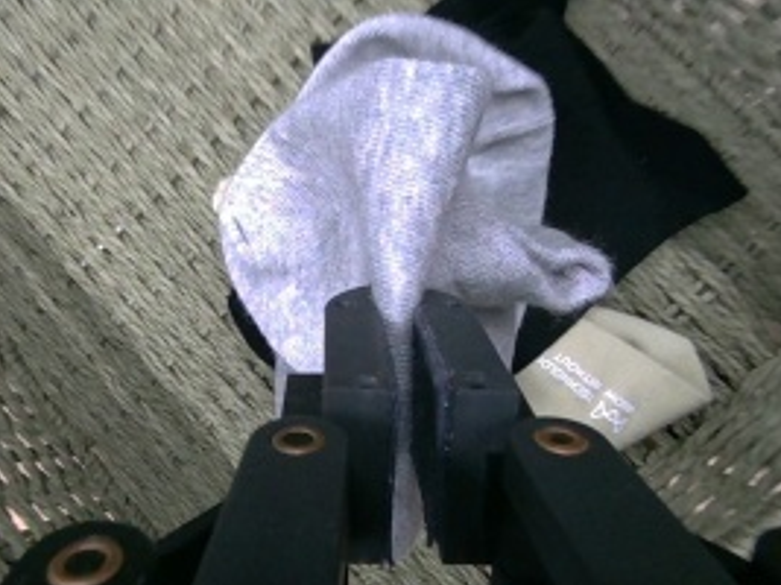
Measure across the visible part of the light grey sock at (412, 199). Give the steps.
True size ≈ 9.0 cm
Opposite edges: (229, 265), (549, 151)
Size in pixels = √((549 - 229)² + (265 - 151)²) = 340 px
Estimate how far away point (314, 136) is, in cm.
13.9
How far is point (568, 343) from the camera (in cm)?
19.5
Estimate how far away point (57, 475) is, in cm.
21.5
